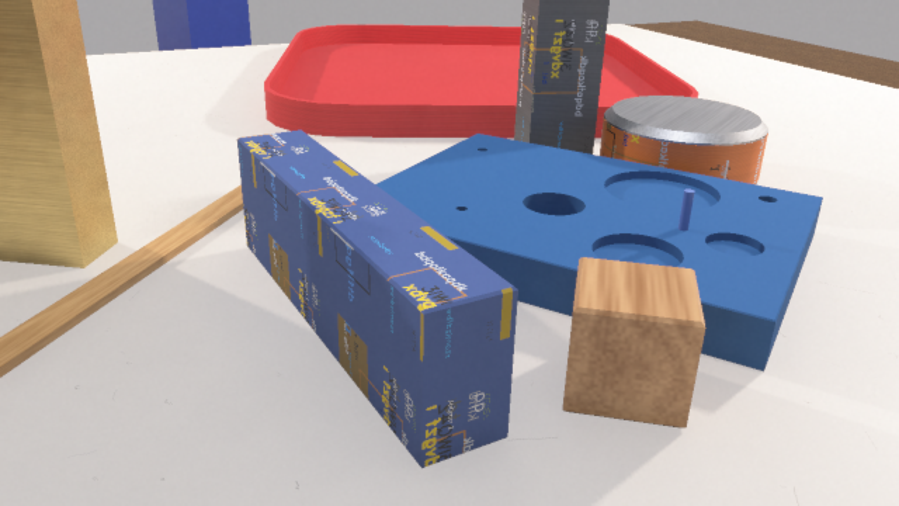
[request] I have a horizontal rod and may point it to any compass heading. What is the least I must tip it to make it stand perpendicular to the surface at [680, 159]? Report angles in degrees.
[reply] 0
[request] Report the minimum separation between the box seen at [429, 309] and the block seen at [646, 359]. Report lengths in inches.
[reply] 0.8
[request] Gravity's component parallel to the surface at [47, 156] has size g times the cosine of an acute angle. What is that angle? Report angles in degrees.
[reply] 0
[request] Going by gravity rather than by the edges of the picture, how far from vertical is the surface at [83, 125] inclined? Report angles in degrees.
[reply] 0
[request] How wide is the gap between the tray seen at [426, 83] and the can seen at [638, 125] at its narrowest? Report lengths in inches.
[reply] 1.0
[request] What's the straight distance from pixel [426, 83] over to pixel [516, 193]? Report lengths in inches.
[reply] 11.2
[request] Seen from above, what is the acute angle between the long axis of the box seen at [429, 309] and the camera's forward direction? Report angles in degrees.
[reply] 31
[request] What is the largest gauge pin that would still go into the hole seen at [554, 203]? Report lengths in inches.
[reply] 1.1
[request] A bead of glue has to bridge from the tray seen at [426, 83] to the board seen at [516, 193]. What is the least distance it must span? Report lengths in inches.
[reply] 2.1
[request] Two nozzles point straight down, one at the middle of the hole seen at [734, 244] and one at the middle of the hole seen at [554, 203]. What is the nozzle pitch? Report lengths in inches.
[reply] 3.0
